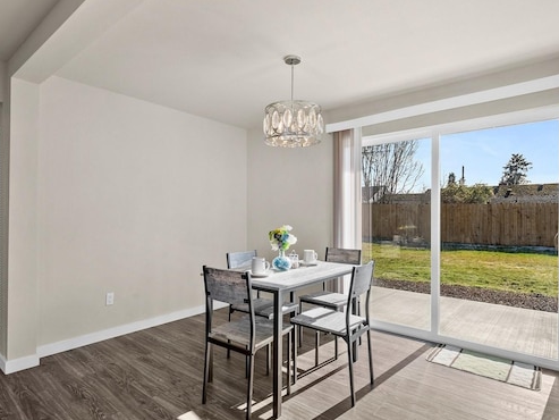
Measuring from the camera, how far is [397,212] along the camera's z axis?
4.06 meters

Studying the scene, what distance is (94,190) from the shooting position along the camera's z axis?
3455 millimetres

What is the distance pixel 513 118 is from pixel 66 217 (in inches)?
168

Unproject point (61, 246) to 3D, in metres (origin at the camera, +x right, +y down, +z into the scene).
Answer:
(-2.09, 0.35, 3.19)

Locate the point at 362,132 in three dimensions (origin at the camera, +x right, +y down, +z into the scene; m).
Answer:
(0.96, -0.91, 4.22)

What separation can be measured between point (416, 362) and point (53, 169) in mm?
3762

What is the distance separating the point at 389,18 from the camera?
2.37 m

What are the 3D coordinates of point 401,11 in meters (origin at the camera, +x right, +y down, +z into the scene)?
(0.76, -1.24, 2.29)

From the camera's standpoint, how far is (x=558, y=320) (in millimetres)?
3144

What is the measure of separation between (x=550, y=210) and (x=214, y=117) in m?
3.71

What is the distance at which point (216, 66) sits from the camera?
3.02 meters

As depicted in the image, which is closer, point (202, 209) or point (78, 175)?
point (78, 175)

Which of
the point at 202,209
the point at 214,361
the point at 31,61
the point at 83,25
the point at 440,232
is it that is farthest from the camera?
the point at 202,209

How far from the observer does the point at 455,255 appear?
12.1 feet

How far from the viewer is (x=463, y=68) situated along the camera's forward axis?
3219 millimetres

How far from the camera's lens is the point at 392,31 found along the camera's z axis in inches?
99.5

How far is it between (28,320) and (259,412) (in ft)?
6.88

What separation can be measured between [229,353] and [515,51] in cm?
345

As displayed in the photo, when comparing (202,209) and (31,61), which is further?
(202,209)

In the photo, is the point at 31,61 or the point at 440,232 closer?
the point at 31,61

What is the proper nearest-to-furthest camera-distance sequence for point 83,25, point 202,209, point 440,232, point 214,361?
1. point 83,25
2. point 214,361
3. point 440,232
4. point 202,209

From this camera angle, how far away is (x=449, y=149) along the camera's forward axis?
3.76 metres

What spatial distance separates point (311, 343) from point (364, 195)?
1816 millimetres
